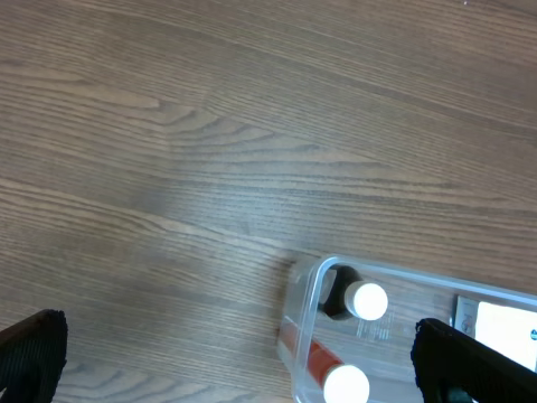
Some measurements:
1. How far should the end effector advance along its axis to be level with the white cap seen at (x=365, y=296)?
161mm
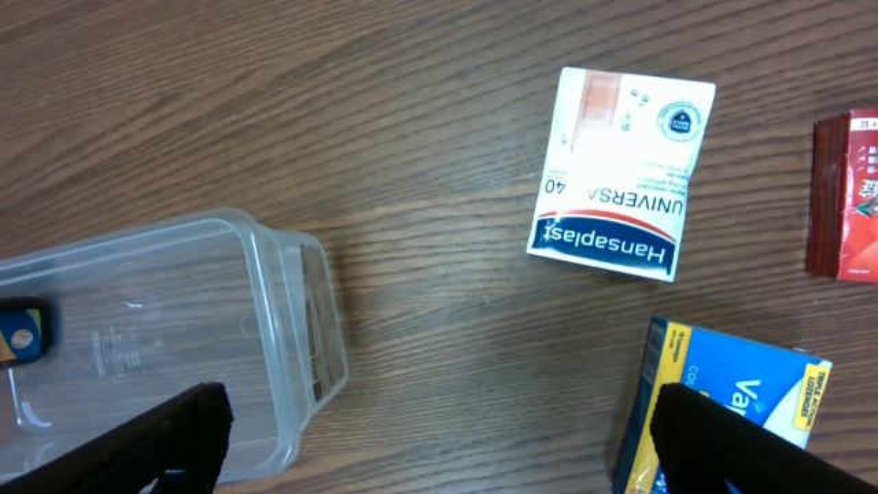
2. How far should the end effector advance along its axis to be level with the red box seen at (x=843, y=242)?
136mm
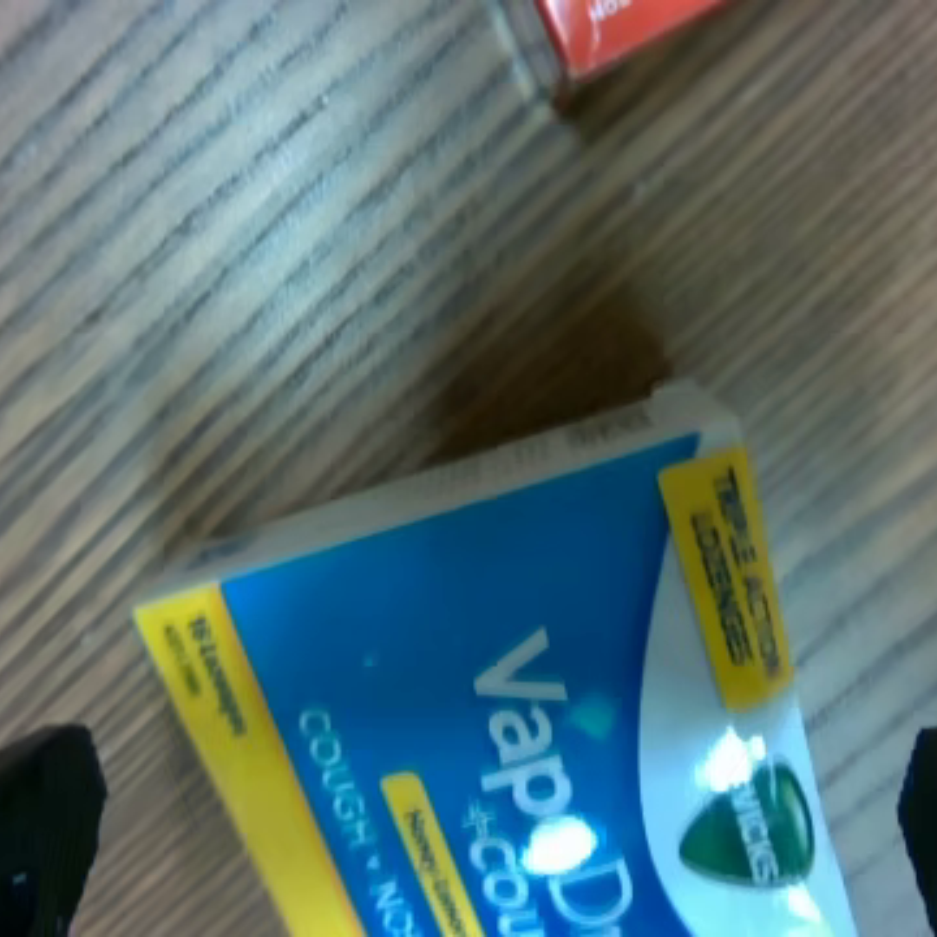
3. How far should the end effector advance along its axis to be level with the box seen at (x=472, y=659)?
16mm
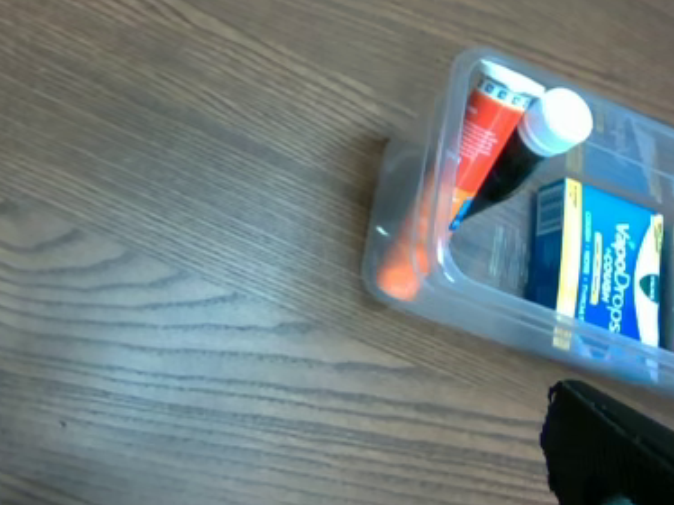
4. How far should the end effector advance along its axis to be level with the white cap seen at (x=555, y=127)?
205mm
